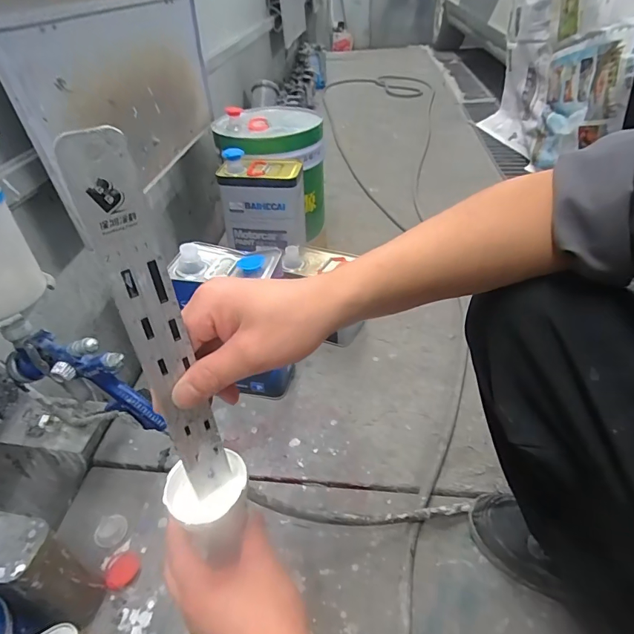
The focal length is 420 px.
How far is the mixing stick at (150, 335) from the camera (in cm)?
26.2
